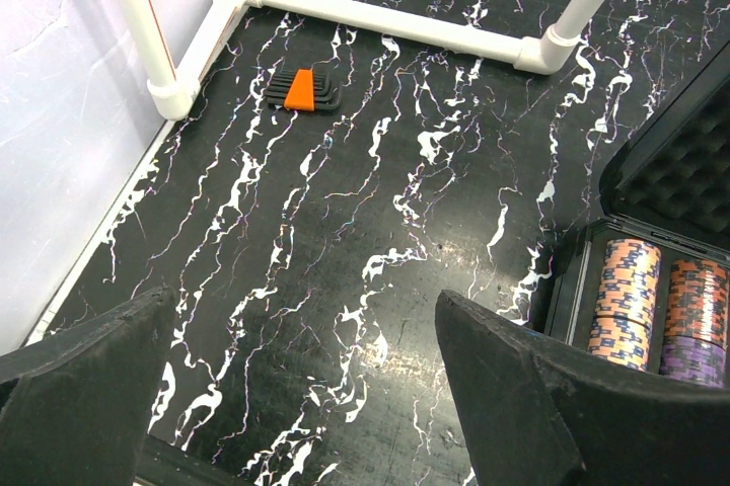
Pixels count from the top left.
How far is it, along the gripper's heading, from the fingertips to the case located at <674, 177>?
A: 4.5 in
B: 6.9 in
B

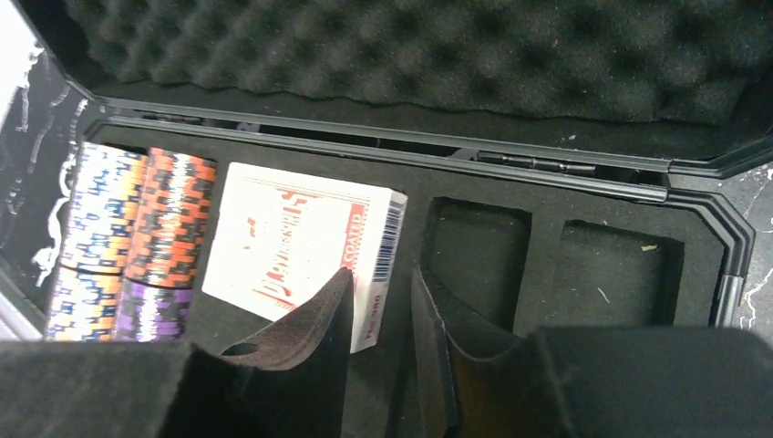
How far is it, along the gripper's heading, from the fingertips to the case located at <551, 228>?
0.4 in

